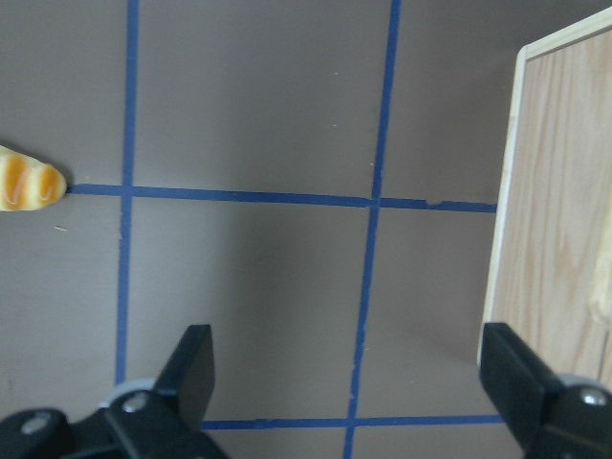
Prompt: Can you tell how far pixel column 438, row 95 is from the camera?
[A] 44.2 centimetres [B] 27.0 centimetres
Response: [A] 44.2 centimetres

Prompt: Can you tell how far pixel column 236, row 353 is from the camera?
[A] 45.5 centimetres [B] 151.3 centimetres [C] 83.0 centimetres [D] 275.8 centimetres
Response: [A] 45.5 centimetres

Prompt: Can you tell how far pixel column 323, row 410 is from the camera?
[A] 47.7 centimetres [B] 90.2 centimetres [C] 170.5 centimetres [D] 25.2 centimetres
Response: [A] 47.7 centimetres

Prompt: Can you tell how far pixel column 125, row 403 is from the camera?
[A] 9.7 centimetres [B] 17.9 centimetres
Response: [A] 9.7 centimetres

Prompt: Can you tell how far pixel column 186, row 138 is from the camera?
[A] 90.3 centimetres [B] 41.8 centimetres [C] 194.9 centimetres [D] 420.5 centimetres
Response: [B] 41.8 centimetres

